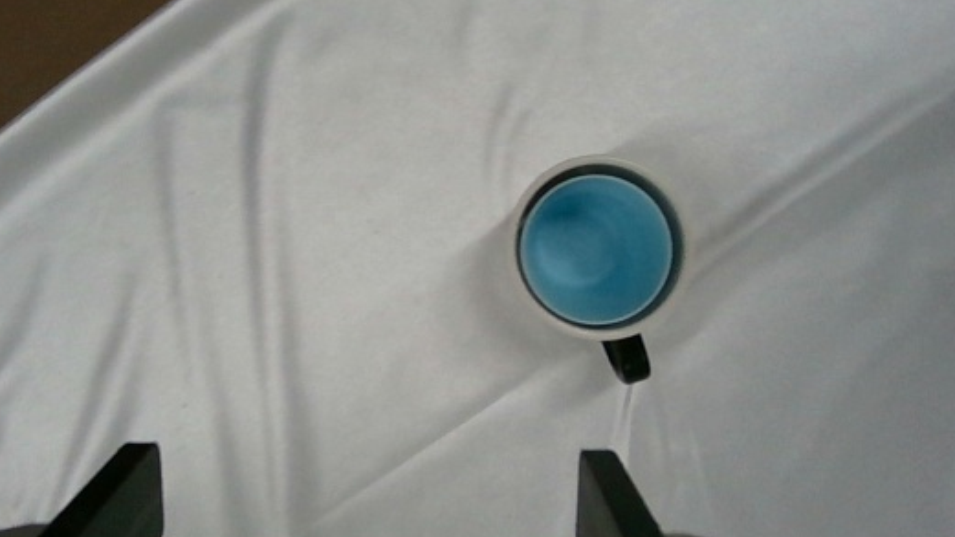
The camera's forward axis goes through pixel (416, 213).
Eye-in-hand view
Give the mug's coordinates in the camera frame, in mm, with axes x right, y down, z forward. (67, -12, 369)
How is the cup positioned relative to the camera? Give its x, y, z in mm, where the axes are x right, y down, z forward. (95, 18, 374)
